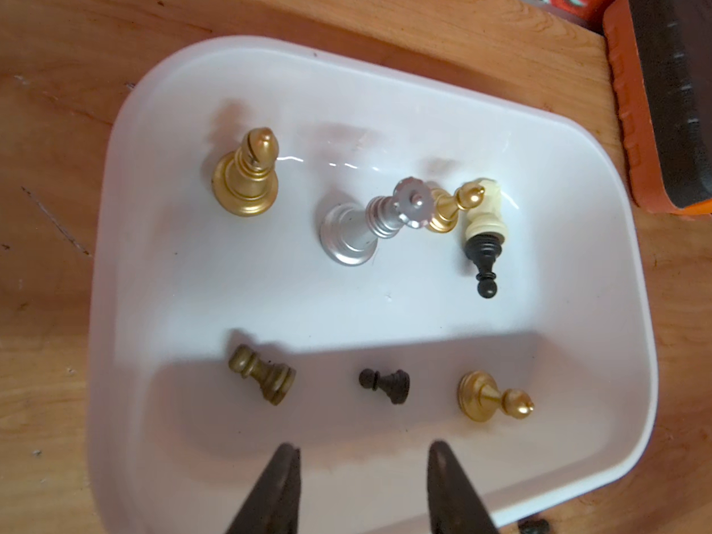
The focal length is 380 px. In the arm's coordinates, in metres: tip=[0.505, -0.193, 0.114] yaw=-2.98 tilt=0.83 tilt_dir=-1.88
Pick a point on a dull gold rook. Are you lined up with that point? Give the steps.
Dull gold rook: pixel (265, 376)
Where the gripper would land, going straight down: (274, 411)
Error right in the image ~ -0.007 m
Error up in the image ~ 0.014 m
Image right, in the arm's axes = (cos(yaw), sin(yaw)) = (cos(-2.98), sin(-2.98)) = (-0.987, -0.161)
Image up, in the arm's axes = (-sin(yaw), cos(yaw)) = (0.161, -0.987)
Move = error right * image right + error up * image up = -0.007 * (-0.987, -0.161) + 0.014 * (0.161, -0.987) = (0.009, -0.013) m
Target = tip + move = (0.505, -0.193) + (0.009, -0.013) = (0.514, -0.206) m
Distance to move = sqrt(0.009**2 + (-0.013)**2) = 0.016 m
Lined up (within 0.02 m)? 0.016 < 0.02, so yes
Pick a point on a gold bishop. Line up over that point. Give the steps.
Gold bishop: pixel (245, 174)
Where the gripper would land, going straight down: (274, 411)
Error right in the image ~ -0.025 m
Error up in the image ~ 0.087 m
Image right, in the arm's axes = (cos(yaw), sin(yaw)) = (cos(-2.98), sin(-2.98)) = (-0.987, -0.161)
Image up, in the arm's axes = (-sin(yaw), cos(yaw)) = (0.161, -0.987)
Move = error right * image right + error up * image up = -0.025 * (-0.987, -0.161) + 0.087 * (0.161, -0.987) = (0.039, -0.082) m
Target = tip + move = (0.505, -0.193) + (0.039, -0.082) = (0.544, -0.275) m
Distance to move = sqrt(0.039**2 + (-0.082)**2) = 0.091 m
Lined up before moving (within 0.02 m)? 0.091 >= 0.02, so no
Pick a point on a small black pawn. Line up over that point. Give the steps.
Small black pawn: pixel (384, 384)
Where the gripper would land, going straight down: (274, 411)
Error right in the image ~ 0.052 m
Error up in the image ~ 0.009 m
Image right, in the arm's axes = (cos(yaw), sin(yaw)) = (cos(-2.98), sin(-2.98)) = (-0.987, -0.161)
Image up, in the arm's axes = (-sin(yaw), cos(yaw)) = (0.161, -0.987)
Move = error right * image right + error up * image up = 0.052 * (-0.987, -0.161) + 0.009 * (0.161, -0.987) = (-0.050, -0.017) m
Target = tip + move = (0.505, -0.193) + (-0.050, -0.017) = (0.455, -0.210) m
Distance to move = sqrt((-0.050)**2 + (-0.017)**2) = 0.053 m
Lined up before moving (within 0.02 m)? 0.053 >= 0.02, so no
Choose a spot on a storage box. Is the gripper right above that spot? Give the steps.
Storage box: pixel (399, 316)
Where the gripper would land, going straight down: (274, 411)
Error right in the image ~ 0.065 m
Error up in the image ~ 0.041 m
Image right, in the arm's axes = (cos(yaw), sin(yaw)) = (cos(-2.98), sin(-2.98)) = (-0.987, -0.161)
Image up, in the arm's axes = (-sin(yaw), cos(yaw)) = (0.161, -0.987)
Move = error right * image right + error up * image up = 0.065 * (-0.987, -0.161) + 0.041 * (0.161, -0.987) = (-0.058, -0.051) m
Target = tip + move = (0.505, -0.193) + (-0.058, -0.051) = (0.447, -0.244) m
Distance to move = sqrt((-0.058)**2 + (-0.051)**2) = 0.077 m
Lined up (within 0.02 m)? 0.077 >= 0.02, so no
